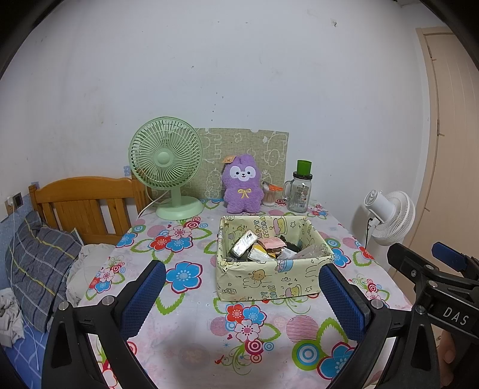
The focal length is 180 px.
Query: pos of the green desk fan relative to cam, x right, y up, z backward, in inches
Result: (-7.9, 5.7, -17.4)
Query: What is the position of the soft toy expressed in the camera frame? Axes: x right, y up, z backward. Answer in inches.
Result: (0.1, 4.7, -24.9)
